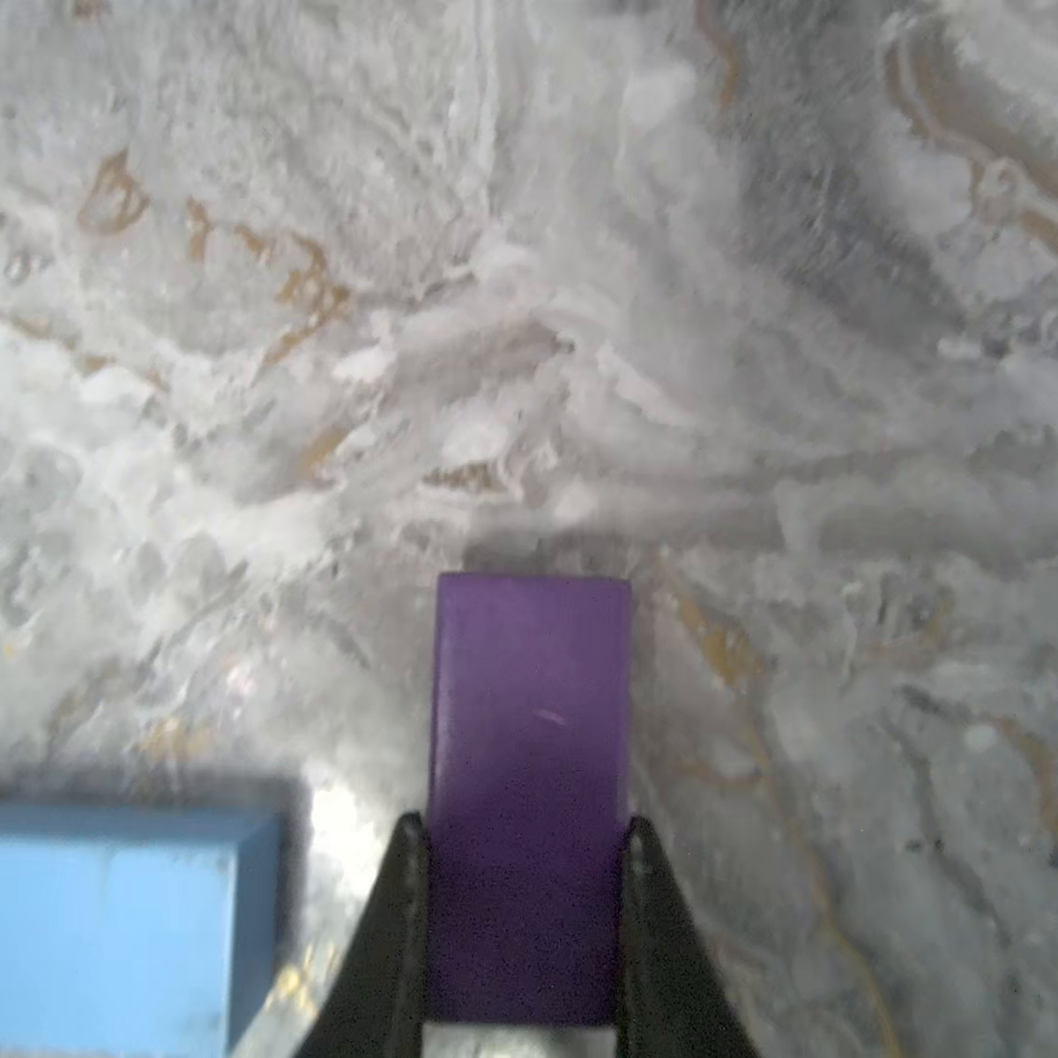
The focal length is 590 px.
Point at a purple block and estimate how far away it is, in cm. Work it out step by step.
Location: (534, 637)
Edge pixels: (429, 796), (626, 803)
Apparent size = sqrt((626 - 429)^2 + (803 - 796)^2) = 197 px
Real size ≈ 2.9 cm
Distance = focal length * real size / apparent size = 590 * 2.9 / 197 = 8.7 cm
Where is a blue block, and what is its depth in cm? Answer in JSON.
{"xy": [47, 927], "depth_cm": 8.8}
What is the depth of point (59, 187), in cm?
11.5
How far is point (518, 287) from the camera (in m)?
0.110
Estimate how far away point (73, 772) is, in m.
0.103
